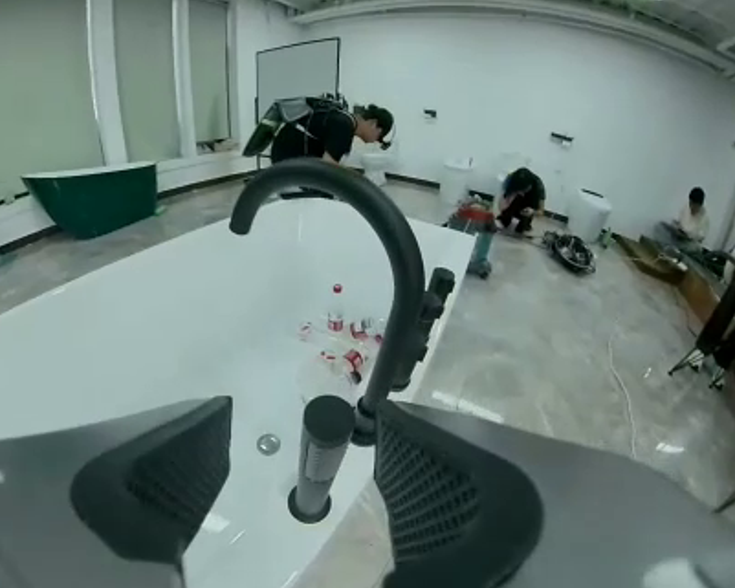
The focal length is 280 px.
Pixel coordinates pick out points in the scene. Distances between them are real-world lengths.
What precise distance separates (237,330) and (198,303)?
190mm

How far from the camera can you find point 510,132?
3.273 metres

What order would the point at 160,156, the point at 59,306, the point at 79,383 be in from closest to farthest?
1. the point at 59,306
2. the point at 79,383
3. the point at 160,156

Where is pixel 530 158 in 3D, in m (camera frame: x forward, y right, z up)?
(3.268, 2.201, 1.683)

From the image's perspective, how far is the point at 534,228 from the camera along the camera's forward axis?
307.2 cm

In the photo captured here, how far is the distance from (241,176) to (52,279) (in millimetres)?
3144

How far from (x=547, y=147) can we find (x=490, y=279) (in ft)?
8.553

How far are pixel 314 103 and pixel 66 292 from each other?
1715 millimetres

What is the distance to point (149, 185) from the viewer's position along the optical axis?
2053 millimetres

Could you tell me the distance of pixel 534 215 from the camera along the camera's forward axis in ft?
8.801

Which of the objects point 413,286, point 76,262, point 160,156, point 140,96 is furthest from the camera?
point 160,156

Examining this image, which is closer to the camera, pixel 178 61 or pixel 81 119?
pixel 81 119

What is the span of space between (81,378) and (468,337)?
5.063 feet

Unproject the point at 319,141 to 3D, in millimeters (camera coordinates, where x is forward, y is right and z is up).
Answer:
(1609, -276, 980)

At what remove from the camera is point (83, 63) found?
124.8cm

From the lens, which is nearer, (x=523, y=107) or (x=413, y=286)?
(x=413, y=286)

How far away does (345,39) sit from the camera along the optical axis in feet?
10.913

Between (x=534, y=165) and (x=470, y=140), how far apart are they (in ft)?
3.040

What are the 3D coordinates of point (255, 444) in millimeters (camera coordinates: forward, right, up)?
(708, -300, -441)

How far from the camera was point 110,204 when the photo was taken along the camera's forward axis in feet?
5.689

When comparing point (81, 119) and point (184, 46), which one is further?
point (184, 46)

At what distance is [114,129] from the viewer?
1.835m

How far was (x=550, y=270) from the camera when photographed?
221.7 centimetres
